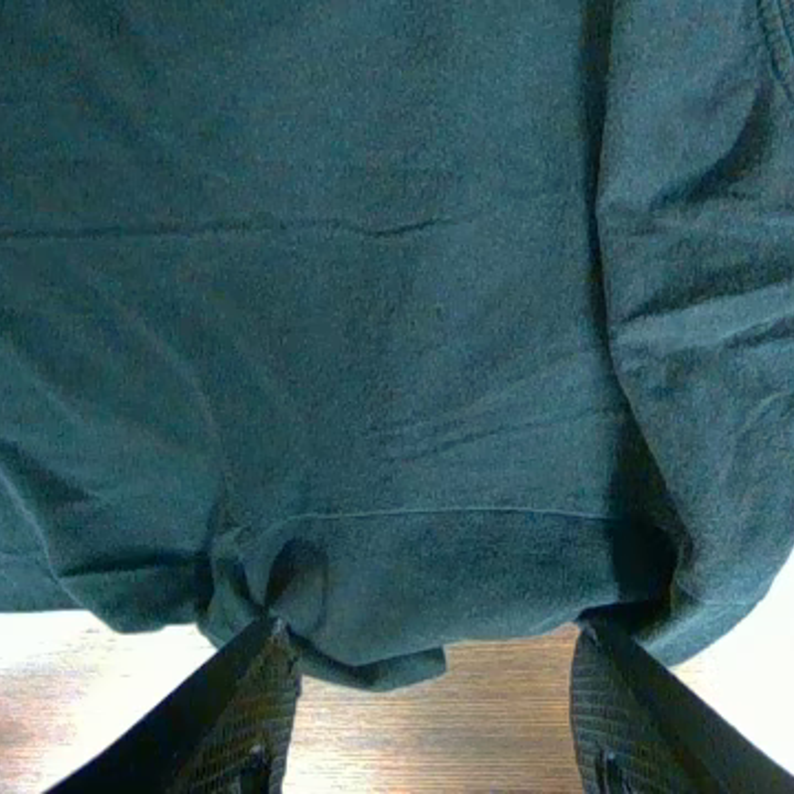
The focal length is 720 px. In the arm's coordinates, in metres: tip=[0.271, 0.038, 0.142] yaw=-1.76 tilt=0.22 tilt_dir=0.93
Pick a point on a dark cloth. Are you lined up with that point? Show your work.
Dark cloth: pixel (301, 312)
Spot straight below the gripper: (522, 360)
Gap right in the image ≈ -0.076 m
Gap up in the image ≈ 0.011 m
Image right, in the arm's axes = (cos(yaw), sin(yaw)) = (cos(-1.76), sin(-1.76)) = (-0.188, -0.982)
Image up, in the arm's axes = (-sin(yaw), cos(yaw)) = (0.982, -0.188)
Move = gap right × image right + gap up × image up = -0.076 × (-0.188, -0.982) + 0.011 × (0.982, -0.188) = (0.025, 0.073) m
New position = tip + move = (0.271, 0.038) + (0.025, 0.073) = (0.296, 0.111) m
Length of the move = √(0.025² + 0.073²) = 0.077 m
Lined up (within 0.02 m)? 0.077 ≥ 0.02, so no
